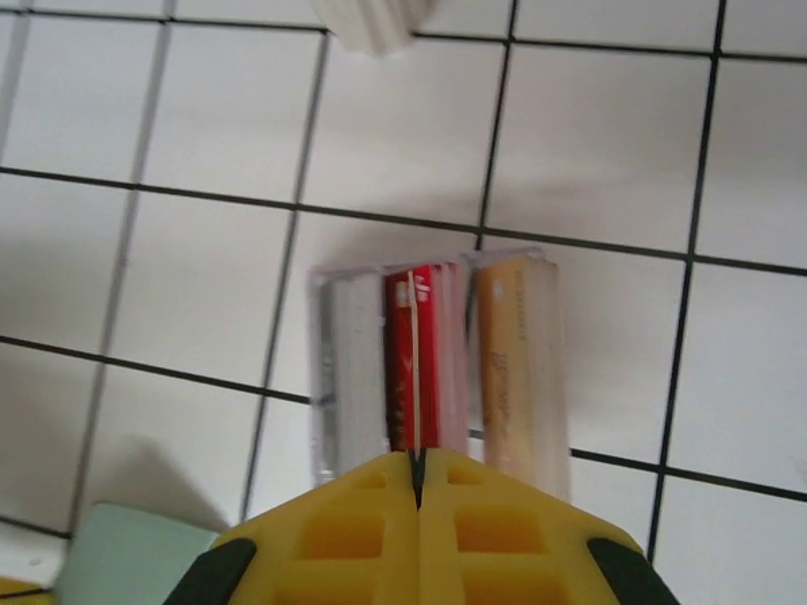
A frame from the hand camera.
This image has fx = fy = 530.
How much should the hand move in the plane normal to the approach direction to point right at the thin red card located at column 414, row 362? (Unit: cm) Shift 0.1 centimetres right and 5.1 centimetres down.
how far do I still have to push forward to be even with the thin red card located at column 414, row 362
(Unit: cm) 11.1 centimetres more.
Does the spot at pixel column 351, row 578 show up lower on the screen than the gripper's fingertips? Yes.
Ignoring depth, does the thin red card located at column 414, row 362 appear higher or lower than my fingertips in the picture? The thin red card located at column 414, row 362 is higher in the picture.
